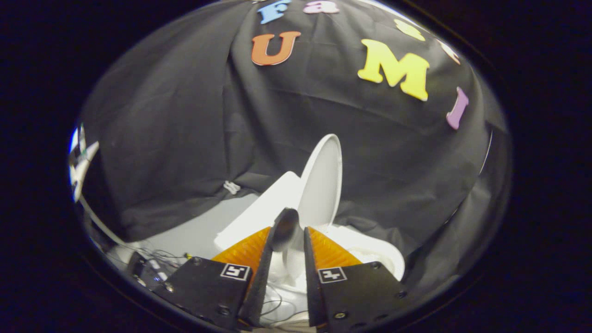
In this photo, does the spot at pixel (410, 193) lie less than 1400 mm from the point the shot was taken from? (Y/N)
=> Y.
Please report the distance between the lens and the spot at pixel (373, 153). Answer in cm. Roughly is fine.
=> 79 cm, roughly.
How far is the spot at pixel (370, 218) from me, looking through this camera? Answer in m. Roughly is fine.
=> 0.98 m from the camera.
